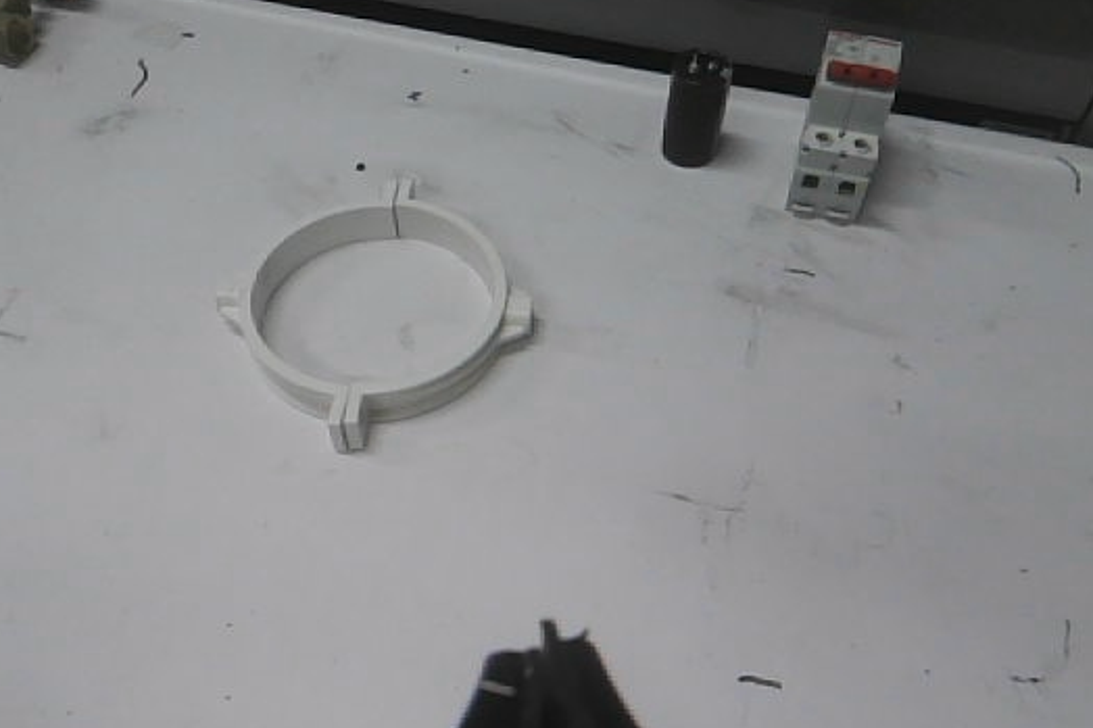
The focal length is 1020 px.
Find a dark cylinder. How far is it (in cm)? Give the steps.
Location: (697, 92)
Edge pixels: (685, 164), (705, 54)
Apparent size = sqrt((705 - 685)^2 + (164 - 54)^2) = 112 px
Actual size ≈ 5.5 cm
Distance from the camera = focal length * actual size / apparent size = 1020 * 5.5 / 112 = 50.1 cm
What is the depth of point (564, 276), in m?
0.503
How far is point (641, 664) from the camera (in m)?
0.387
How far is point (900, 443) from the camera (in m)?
0.445
